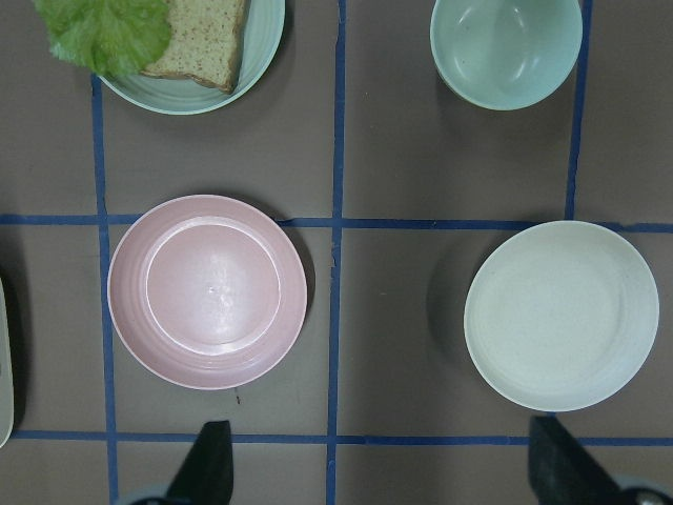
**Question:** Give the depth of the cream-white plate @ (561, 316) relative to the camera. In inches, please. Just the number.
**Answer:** 20

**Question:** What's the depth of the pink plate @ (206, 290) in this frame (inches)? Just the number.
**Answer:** 20

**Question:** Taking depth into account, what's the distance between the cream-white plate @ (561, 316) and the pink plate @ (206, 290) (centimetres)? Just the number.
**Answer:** 38

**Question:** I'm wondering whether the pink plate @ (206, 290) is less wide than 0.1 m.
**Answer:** nope

